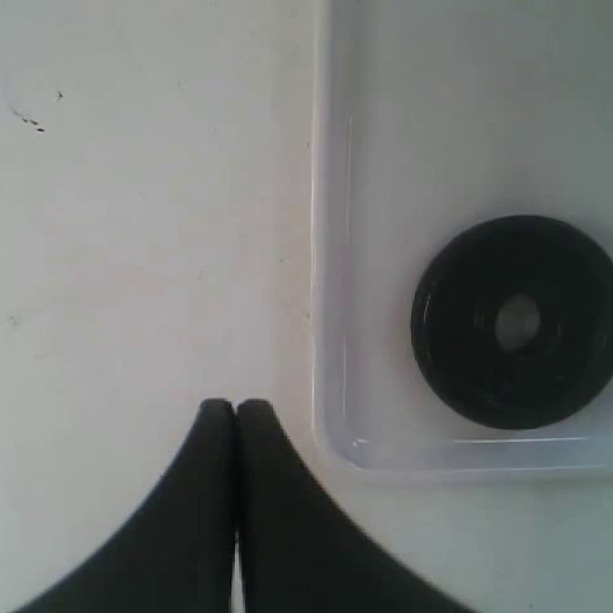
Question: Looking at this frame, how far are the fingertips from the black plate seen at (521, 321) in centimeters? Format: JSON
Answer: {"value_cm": 19.3}

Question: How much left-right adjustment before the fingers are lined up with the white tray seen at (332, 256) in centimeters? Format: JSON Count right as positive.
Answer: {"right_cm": 4.5}

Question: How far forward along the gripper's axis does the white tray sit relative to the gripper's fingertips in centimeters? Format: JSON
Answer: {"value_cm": 15.8}

